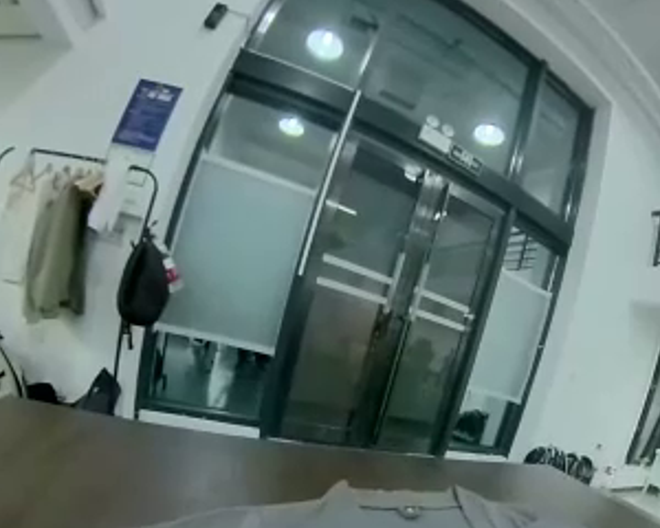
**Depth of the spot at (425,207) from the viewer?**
Around 2753 millimeters.

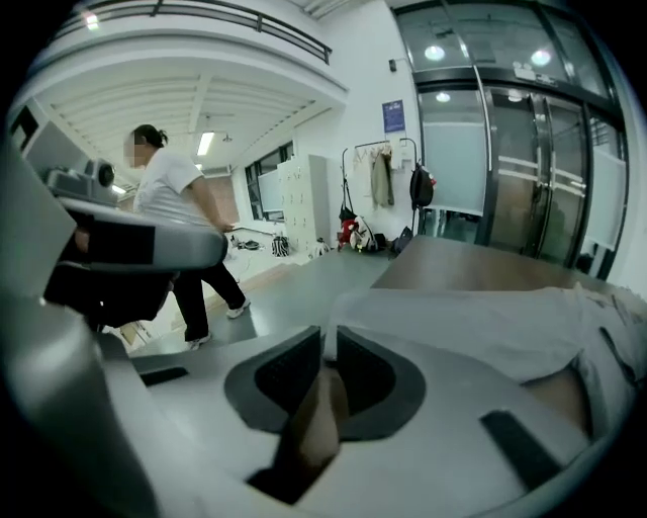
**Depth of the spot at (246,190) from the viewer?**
Around 5465 millimeters.

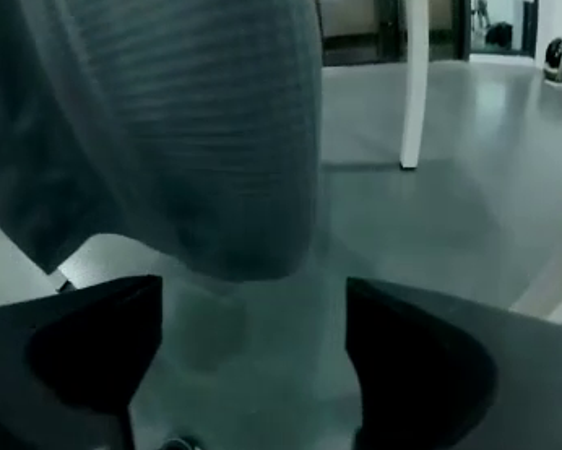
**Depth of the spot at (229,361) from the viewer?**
Around 513 millimeters.

